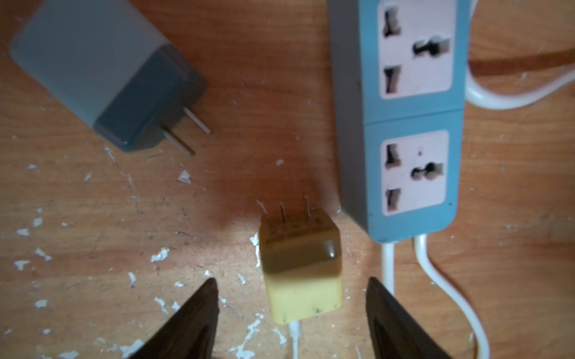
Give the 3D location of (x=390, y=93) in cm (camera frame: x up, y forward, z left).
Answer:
(3.2, 8.5, -4.2)

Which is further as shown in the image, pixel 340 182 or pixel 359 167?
pixel 340 182

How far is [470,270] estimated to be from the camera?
156mm

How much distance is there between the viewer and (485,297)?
0.17 meters

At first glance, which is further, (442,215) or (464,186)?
(464,186)

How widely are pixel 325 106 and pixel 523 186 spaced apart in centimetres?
16.3

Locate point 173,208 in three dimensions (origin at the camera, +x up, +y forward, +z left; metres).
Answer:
(-0.017, 0.108, 0.063)

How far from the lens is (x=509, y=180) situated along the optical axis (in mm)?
145

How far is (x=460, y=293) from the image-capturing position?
0.15m

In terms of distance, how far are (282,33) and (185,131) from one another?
0.217 feet

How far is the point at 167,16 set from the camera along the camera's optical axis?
0.294 feet

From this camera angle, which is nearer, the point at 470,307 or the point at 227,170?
the point at 227,170

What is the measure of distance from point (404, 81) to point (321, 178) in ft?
0.20

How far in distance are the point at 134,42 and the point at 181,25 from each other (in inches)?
1.25

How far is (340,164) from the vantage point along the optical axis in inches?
4.56

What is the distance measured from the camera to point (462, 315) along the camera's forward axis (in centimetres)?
16.5

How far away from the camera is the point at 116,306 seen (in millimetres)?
114

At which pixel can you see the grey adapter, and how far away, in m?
(102,74), 0.068 m
